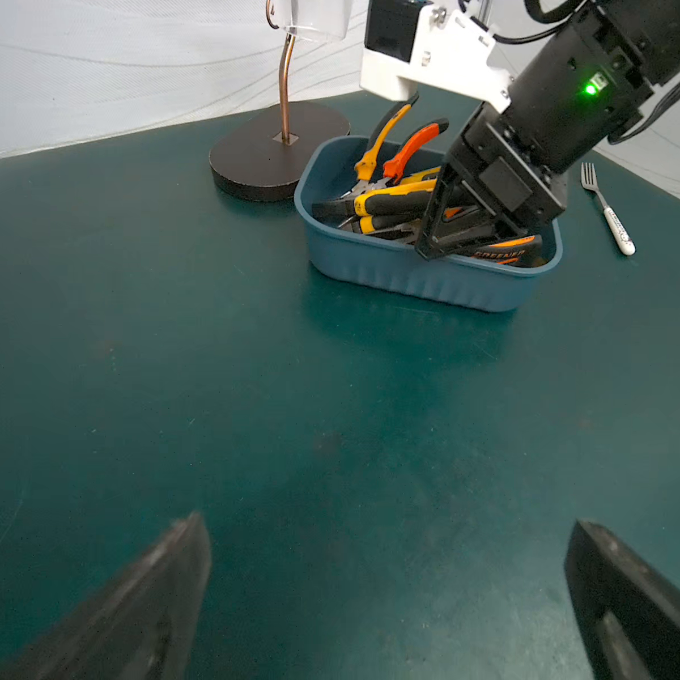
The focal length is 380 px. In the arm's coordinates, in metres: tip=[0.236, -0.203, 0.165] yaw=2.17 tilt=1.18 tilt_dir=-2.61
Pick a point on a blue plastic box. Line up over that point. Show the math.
Blue plastic box: at (355, 258)
Where the gripper would land: (348, 618)
Offset right in the picture ≈ -0.012 m
Offset up in the picture ≈ 0.241 m
Picture right, in the arm's axes = (cos(yaw), sin(yaw)) = (cos(2.17), sin(2.17)) = (-0.564, 0.826)
Picture up, in the arm's axes = (-sin(yaw), cos(yaw)) = (-0.826, -0.564)
Move = offset right × picture right + offset up × picture up = -0.012 × (-0.564, 0.826) + 0.241 × (-0.826, -0.564) = (-0.192, -0.146) m
Target = tip + move = (0.236, -0.203) + (-0.192, -0.146) = (0.044, -0.349) m
Distance to move = √((-0.192)² + (-0.146)²) = 0.241 m
Lined up already (within 0.02 m)? 0.241 ≥ 0.02, so no
